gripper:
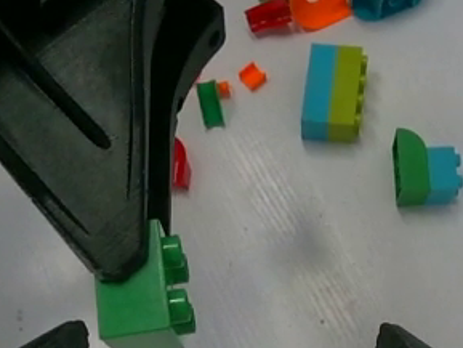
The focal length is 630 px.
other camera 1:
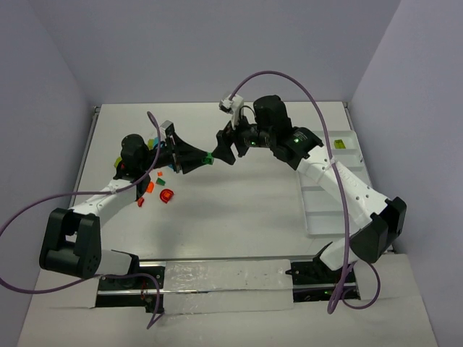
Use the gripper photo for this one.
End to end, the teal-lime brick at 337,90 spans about 7.0 cm.
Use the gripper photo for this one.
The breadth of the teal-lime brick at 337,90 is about 4.1 cm.
